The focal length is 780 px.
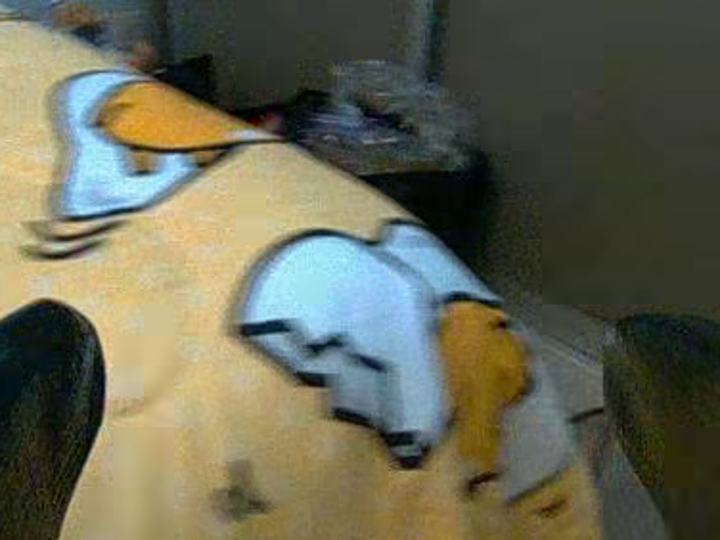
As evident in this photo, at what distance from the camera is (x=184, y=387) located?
0.295m

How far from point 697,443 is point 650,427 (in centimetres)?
1.1

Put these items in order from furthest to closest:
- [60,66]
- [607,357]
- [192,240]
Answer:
[60,66], [192,240], [607,357]

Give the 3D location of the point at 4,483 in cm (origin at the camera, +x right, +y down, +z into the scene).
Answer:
(-3.2, 1.9, 6.8)

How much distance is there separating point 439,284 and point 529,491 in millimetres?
182

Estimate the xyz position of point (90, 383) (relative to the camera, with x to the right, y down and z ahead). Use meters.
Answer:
(-0.035, 0.015, 0.099)

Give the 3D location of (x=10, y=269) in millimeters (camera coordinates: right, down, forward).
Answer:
(-147, 0, 315)

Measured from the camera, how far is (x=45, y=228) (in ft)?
1.113

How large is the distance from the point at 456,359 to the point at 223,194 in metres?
0.141

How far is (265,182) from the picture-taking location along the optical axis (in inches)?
15.30

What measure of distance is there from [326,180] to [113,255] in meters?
0.128

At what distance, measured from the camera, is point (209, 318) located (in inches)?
12.40

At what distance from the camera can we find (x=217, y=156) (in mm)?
402

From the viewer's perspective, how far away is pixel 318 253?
0.352 meters

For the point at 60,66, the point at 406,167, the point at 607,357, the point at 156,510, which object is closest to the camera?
the point at 607,357

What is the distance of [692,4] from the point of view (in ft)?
2.859

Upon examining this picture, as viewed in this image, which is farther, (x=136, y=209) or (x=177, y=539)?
(x=136, y=209)

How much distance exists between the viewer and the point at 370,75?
107.4cm

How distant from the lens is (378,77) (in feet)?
3.525

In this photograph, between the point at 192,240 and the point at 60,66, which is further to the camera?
the point at 60,66

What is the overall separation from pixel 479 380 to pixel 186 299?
171 mm

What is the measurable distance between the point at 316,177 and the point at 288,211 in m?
0.046

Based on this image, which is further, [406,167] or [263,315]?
[406,167]
